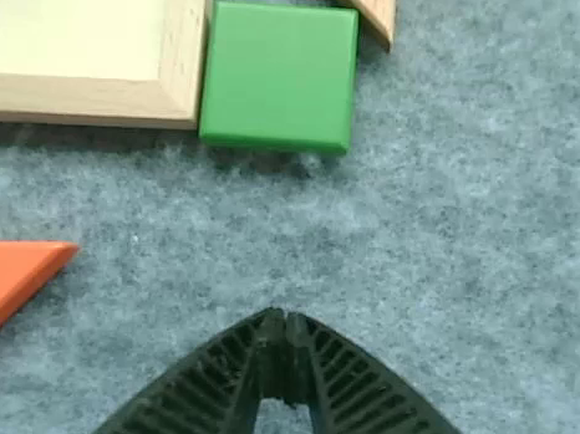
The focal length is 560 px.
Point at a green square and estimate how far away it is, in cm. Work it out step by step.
Position in the image: (280, 75)
Endpoints: (205, 71), (354, 82)
Size in the image = sqrt((354 - 205)^2 + (82 - 71)^2) = 149 px
Real size ≈ 3.5 cm
Distance = focal length * real size / size in the image = 560 * 3.5 / 149 = 13.2 cm
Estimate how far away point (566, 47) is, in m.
0.14
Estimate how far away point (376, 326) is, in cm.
13.5
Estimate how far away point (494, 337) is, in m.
0.13
